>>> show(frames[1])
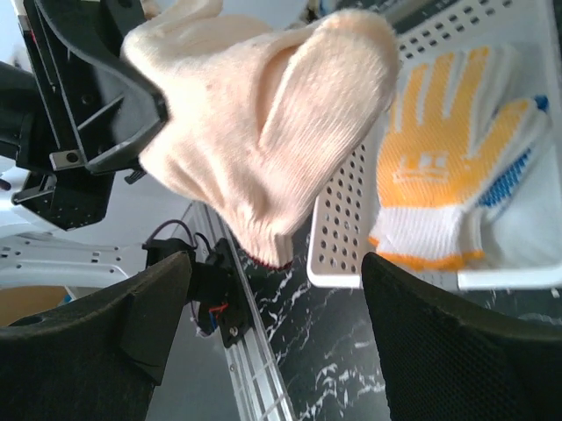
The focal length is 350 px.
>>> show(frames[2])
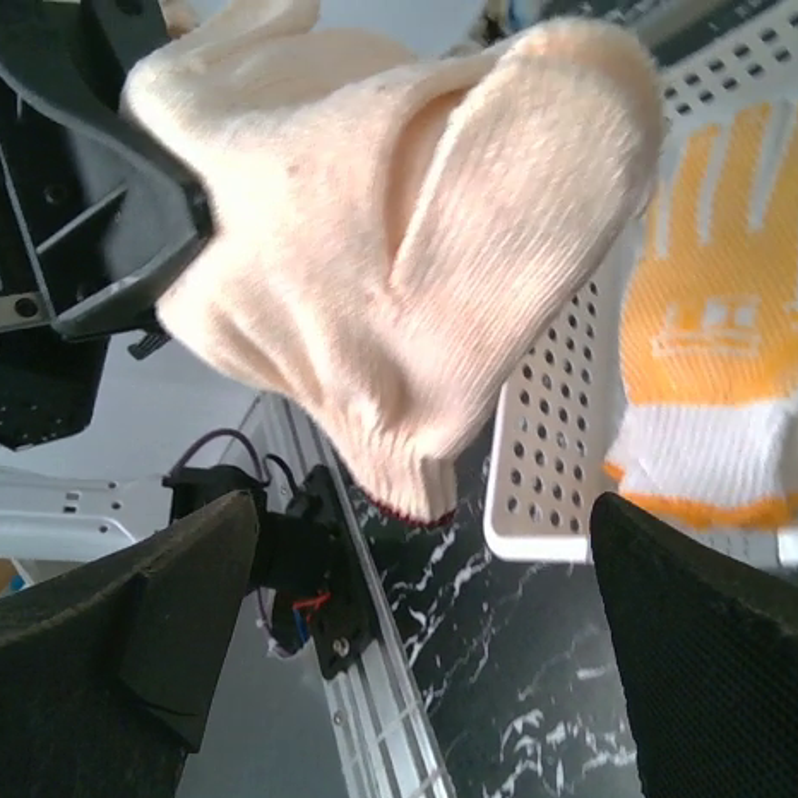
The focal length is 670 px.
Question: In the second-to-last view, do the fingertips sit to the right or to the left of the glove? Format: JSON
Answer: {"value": "left"}

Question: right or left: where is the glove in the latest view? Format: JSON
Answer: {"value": "right"}

